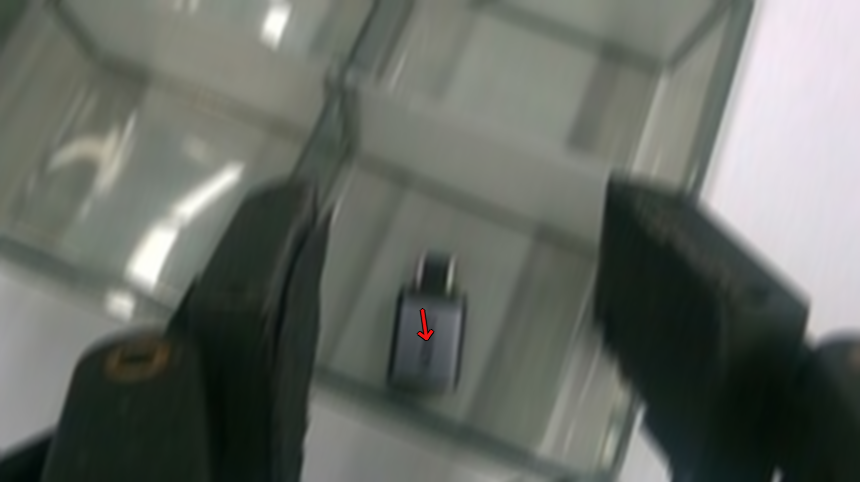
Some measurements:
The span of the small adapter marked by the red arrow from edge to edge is 14 mm.
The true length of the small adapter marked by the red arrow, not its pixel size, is 27 mm.
